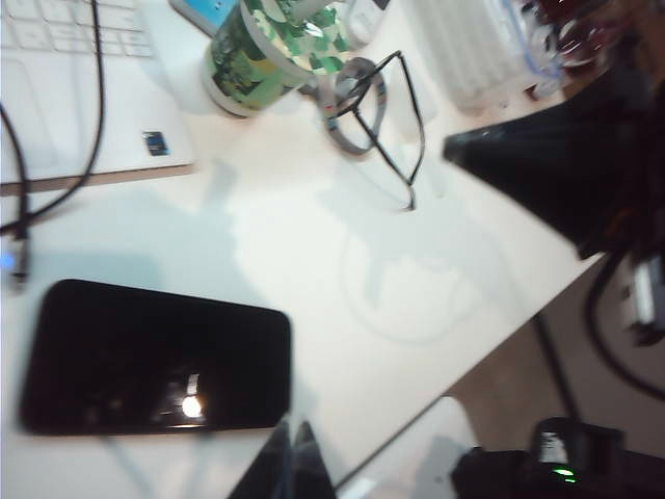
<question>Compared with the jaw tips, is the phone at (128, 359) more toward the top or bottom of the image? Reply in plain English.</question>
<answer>The phone at (128, 359) is nearer the top of the image than the jaw tips.</answer>
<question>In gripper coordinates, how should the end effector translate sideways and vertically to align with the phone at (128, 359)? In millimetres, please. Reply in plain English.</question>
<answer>The alignment correction needed for the phone at (128, 359) in the tool frame is 112 millimetres to the left and 104 millimetres down.</answer>
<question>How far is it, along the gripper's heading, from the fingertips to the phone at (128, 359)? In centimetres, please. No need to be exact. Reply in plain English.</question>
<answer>The forward distance from the fingertips along the gripper's axis to the phone at (128, 359) is 14 centimetres.</answer>
